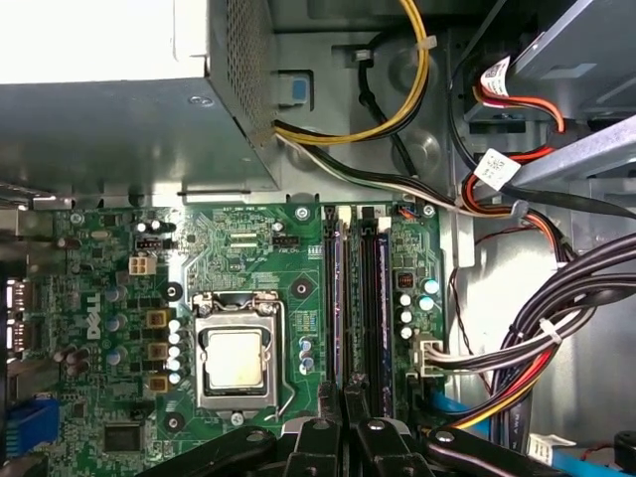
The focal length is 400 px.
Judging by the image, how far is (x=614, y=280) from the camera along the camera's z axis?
6.15 inches

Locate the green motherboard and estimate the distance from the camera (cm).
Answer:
(249, 249), 22.7 cm

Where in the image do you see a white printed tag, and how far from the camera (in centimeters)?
(490,167), 15.6 centimeters

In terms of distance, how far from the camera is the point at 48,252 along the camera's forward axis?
216 millimetres

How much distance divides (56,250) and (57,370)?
0.224ft

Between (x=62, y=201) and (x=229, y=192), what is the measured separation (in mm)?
101

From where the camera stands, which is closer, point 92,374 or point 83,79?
point 83,79

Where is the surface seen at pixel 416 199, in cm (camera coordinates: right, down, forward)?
(5.7, -2.6, 22.5)

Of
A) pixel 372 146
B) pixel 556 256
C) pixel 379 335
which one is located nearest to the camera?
pixel 556 256

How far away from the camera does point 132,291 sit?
227 millimetres

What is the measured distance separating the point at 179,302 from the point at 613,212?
216 mm

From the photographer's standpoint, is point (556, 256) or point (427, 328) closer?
point (556, 256)

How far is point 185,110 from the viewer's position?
10.7 centimetres

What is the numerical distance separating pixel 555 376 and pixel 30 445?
0.987ft

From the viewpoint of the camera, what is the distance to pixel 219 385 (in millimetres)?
219

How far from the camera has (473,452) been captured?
9.2 centimetres

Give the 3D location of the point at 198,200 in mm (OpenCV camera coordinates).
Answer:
(-70, -26, 233)

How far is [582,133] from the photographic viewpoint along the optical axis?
0.153 metres

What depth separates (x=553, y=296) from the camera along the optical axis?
17.2cm
